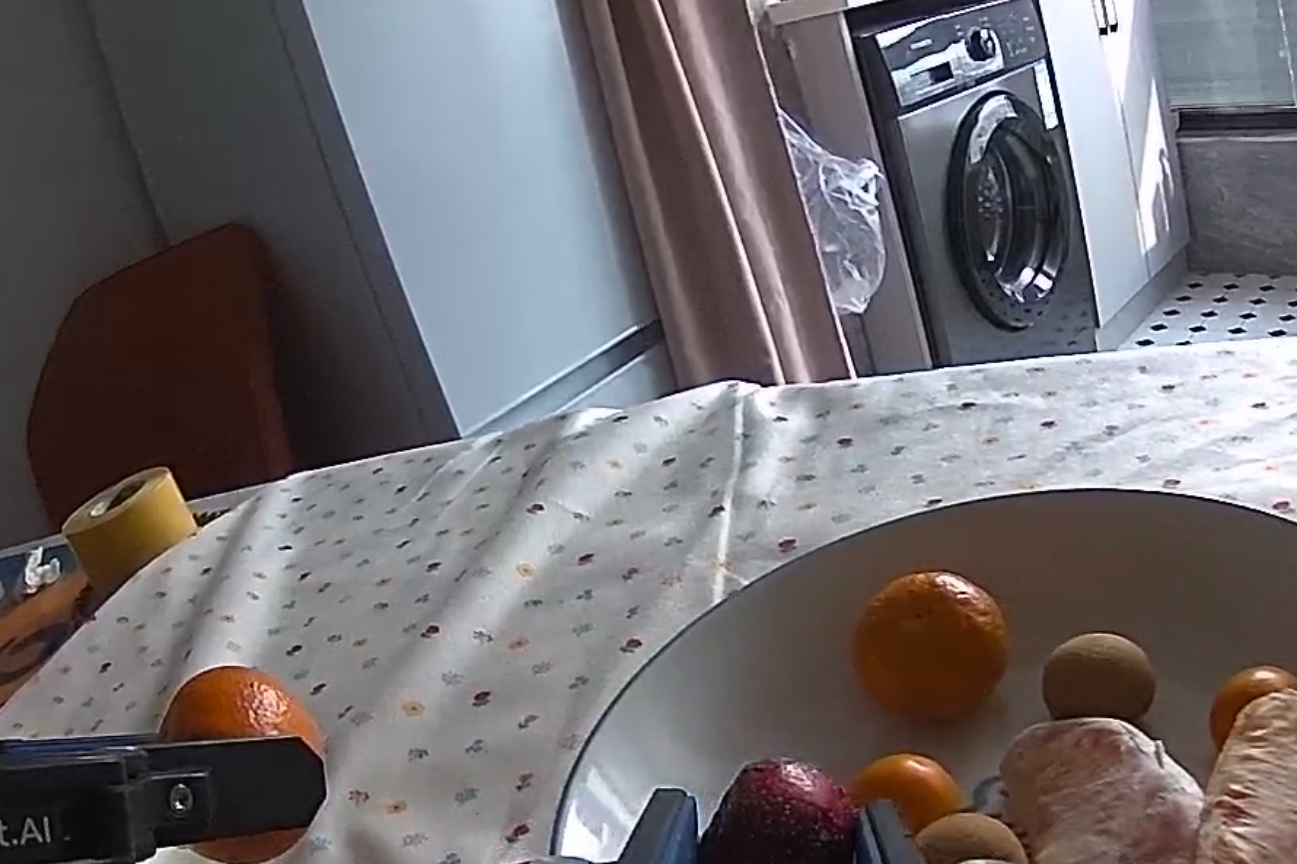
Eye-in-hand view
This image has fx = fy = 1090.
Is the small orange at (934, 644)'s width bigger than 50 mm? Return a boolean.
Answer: false
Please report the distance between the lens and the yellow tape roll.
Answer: 557 mm
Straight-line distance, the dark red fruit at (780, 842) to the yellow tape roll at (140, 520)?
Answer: 573 mm
